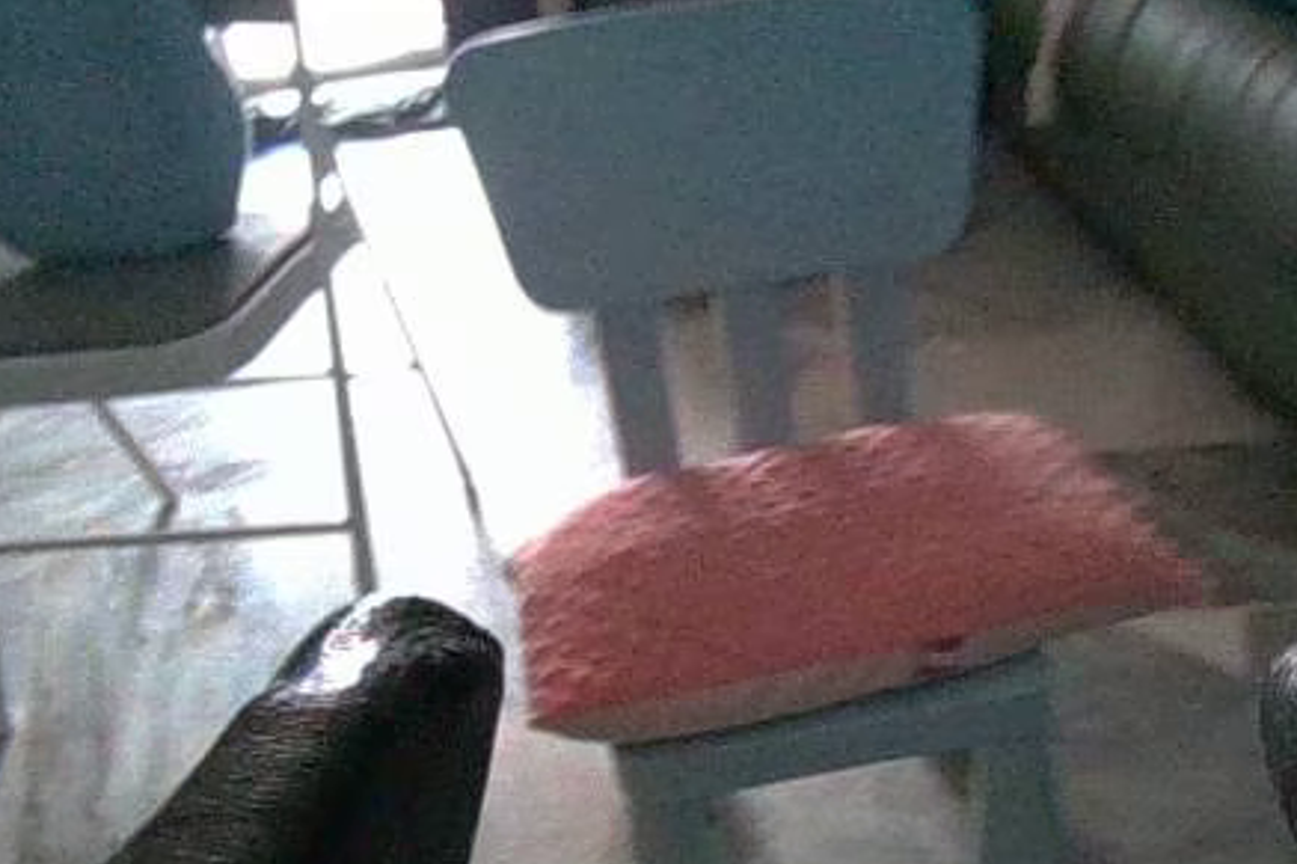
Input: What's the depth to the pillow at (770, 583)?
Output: Approximately 744 millimetres
